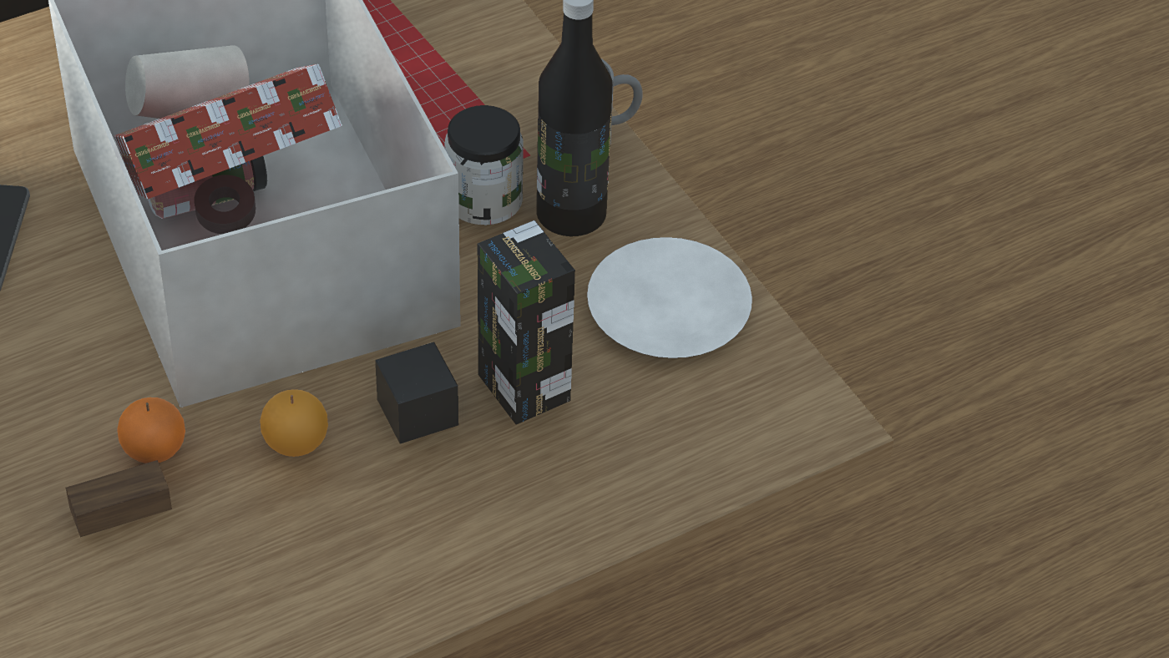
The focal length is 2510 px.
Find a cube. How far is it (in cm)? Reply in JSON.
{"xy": [417, 392], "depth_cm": 245.2}
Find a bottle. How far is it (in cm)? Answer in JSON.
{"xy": [574, 129], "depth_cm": 257.4}
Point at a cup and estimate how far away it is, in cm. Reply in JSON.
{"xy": [183, 79], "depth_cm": 259.5}
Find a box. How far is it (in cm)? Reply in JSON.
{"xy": [525, 321], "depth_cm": 240.3}
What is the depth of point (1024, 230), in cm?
365.4
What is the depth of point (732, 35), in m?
3.926
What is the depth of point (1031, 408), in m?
3.423
